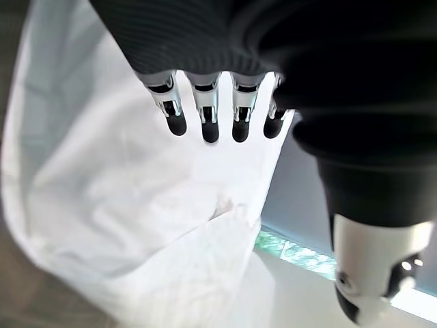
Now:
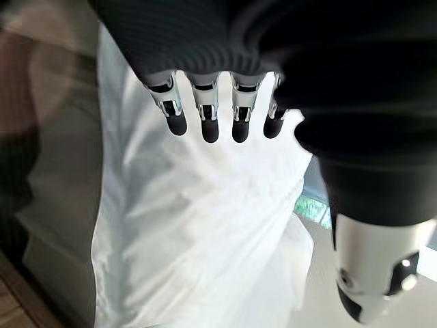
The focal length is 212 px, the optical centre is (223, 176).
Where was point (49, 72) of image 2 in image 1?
out of view
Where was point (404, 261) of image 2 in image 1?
on the gripper
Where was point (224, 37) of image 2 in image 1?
on the gripper
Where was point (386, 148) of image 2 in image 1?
on the gripper
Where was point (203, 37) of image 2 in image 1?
on the gripper
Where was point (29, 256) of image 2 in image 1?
out of view
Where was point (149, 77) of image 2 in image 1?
on the gripper
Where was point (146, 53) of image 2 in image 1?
on the gripper
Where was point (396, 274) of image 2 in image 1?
on the gripper
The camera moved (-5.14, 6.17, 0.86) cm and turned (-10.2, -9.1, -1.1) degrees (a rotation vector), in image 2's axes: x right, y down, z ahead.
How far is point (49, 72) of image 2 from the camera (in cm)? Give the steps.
Same point in image 1: out of view, so can't triangulate
Estimated depth ≈ 33.6 cm
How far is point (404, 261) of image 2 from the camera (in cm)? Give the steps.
Same point in image 1: it moves with the camera, so can't triangulate
Estimated depth ≈ 5.9 cm
